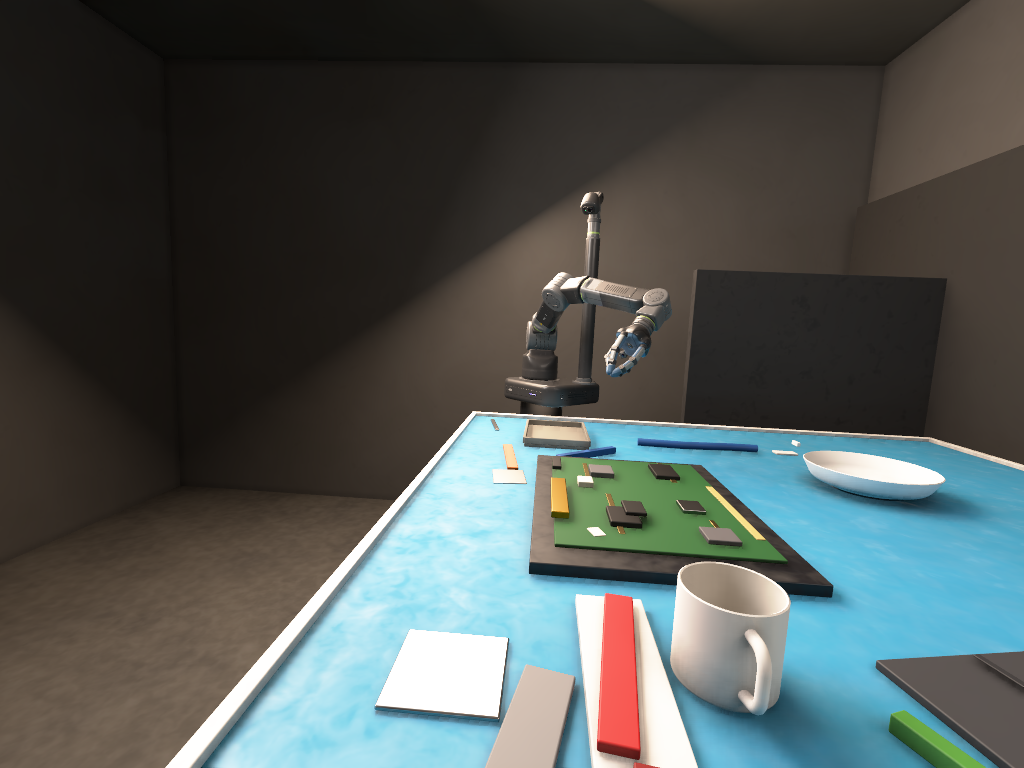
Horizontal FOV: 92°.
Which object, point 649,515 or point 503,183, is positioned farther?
point 503,183

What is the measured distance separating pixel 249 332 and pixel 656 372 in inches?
91.02

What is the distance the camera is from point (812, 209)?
8.270 feet

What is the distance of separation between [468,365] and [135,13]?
88.44 inches

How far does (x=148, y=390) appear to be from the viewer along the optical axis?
2.684m

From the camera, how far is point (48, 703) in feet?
4.288

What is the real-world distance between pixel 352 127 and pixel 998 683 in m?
3.038

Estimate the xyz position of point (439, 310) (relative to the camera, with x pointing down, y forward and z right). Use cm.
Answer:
(-40.8, 272.1, -40.2)

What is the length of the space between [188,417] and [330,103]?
1.966 metres

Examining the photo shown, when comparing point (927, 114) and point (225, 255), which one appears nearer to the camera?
point (927, 114)

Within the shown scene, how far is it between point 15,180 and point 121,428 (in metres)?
1.185

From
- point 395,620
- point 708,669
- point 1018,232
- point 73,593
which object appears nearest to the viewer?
point 708,669

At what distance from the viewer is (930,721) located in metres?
0.443

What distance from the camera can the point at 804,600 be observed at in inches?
25.04

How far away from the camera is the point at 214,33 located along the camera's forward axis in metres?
2.398

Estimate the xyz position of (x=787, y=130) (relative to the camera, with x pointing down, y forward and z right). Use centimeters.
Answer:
(-128.5, 248.5, 139.6)

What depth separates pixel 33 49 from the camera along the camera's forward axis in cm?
200.8

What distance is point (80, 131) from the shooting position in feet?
7.297

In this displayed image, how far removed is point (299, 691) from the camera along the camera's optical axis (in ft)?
1.459

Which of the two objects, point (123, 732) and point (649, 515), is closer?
point (649, 515)

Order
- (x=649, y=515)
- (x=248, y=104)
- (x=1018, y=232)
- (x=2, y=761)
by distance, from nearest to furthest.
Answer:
(x=649, y=515), (x=2, y=761), (x=1018, y=232), (x=248, y=104)

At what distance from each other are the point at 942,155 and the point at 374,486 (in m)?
3.130

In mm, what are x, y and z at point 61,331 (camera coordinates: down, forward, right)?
(-234, 2186, -2008)
